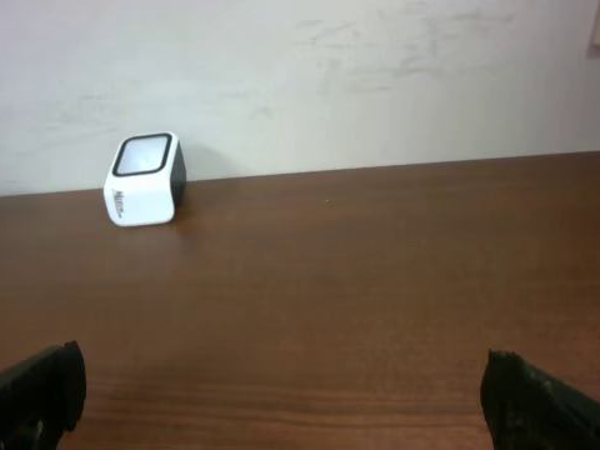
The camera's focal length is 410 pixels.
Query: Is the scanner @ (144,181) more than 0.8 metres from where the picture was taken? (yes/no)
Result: No
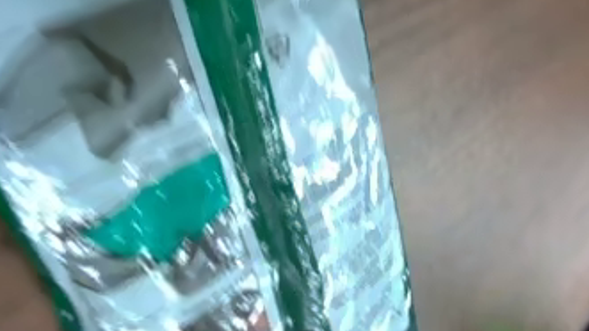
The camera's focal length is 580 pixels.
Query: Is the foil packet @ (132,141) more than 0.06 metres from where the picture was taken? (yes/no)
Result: Yes
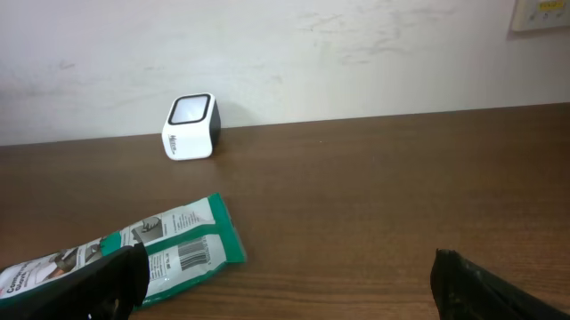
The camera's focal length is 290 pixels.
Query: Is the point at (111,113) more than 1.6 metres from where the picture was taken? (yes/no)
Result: No
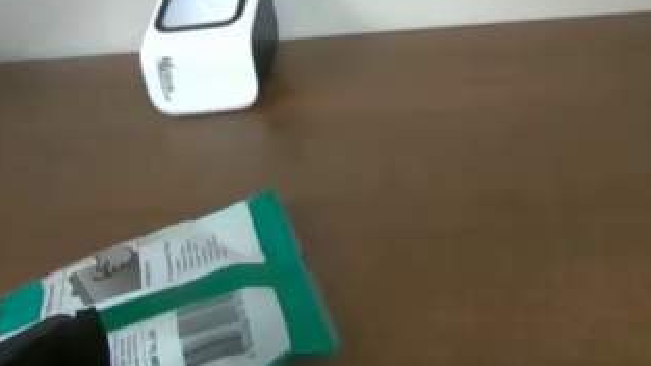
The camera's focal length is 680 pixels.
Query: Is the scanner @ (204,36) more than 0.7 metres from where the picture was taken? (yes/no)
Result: No
